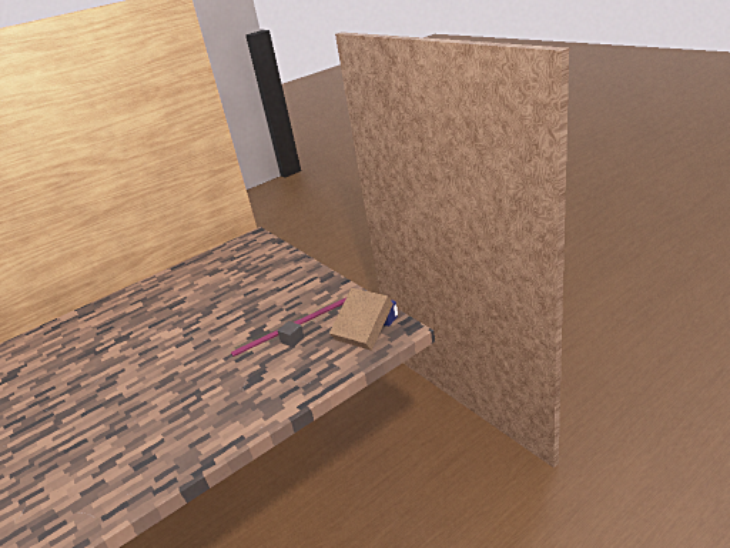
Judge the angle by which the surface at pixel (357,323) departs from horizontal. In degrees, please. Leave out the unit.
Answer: 26
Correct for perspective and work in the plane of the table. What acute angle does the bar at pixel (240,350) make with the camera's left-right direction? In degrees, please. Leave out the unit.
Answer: 32
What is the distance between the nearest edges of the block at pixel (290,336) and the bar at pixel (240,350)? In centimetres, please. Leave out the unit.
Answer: 1.4
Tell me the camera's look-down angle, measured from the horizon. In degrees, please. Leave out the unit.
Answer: 31
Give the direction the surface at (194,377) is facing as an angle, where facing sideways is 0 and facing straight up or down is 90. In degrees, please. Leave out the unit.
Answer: 90
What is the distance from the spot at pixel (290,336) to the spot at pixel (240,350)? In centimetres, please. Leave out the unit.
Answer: 10.5
